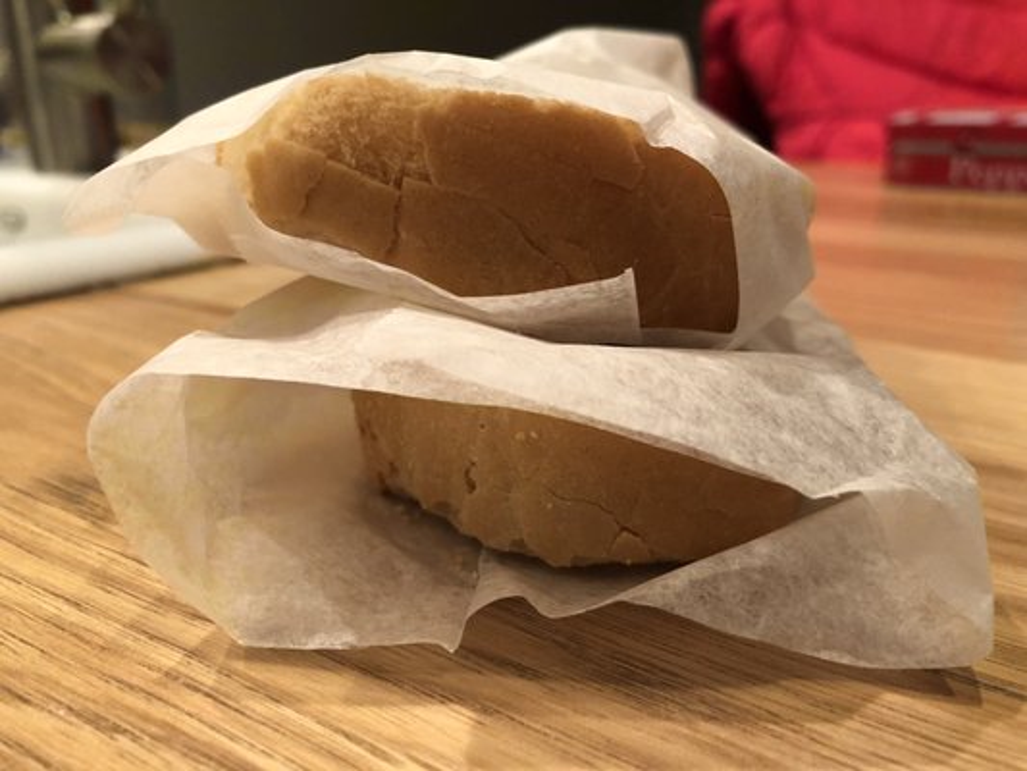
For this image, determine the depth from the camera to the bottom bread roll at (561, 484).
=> ~29.6 cm
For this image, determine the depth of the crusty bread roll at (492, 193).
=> ~29.5 cm
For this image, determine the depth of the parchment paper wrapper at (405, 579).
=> ~30.2 cm
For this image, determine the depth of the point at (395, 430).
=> ~32.1 cm
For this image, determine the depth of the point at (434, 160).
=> ~29.3 cm
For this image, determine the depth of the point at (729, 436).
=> ~27.3 cm
